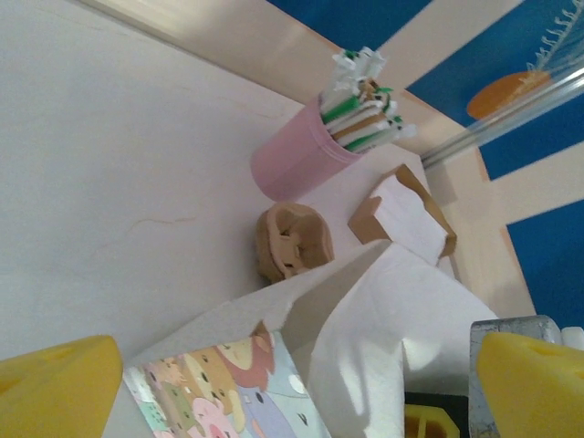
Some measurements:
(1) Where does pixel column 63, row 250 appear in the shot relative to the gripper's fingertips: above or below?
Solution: above
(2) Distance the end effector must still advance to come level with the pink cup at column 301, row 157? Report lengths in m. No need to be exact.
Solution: roughly 0.40 m
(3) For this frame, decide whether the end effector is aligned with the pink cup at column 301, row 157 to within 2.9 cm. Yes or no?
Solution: no
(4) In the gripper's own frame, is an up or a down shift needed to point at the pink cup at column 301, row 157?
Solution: down
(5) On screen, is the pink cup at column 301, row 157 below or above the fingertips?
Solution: above
